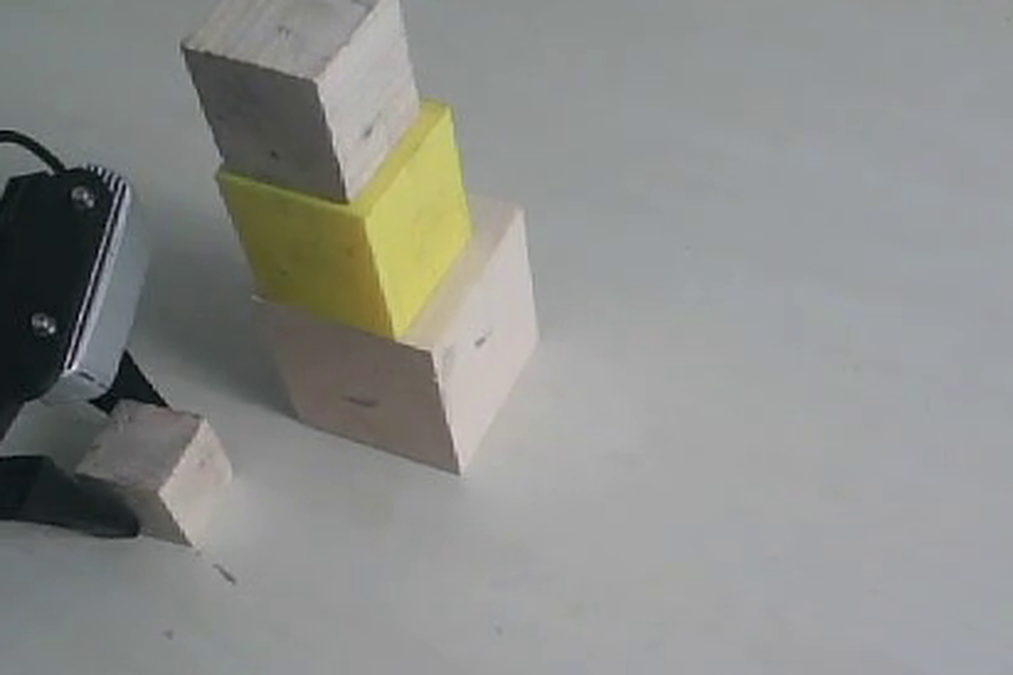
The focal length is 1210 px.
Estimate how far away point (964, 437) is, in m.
0.498
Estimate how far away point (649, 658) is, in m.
0.457
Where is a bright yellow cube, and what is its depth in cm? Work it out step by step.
Pixel: (363, 264)
Edges: (255, 272), (467, 199)
Size in the image = √((467 − 255)² + (272 − 199)²) = 224 px
Real size ≈ 8.3 cm
Distance from the camera = focal length × real size ÷ size in the image = 1210 × 8.3 ÷ 224 = 44.8 cm
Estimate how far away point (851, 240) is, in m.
0.564
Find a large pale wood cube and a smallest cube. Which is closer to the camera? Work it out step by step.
Large pale wood cube: at (296, 62), depth ≈ 36.2 cm
Smallest cube: at (156, 456), depth ≈ 48.1 cm
Depths: 36.2 < 48.1
Closer: large pale wood cube
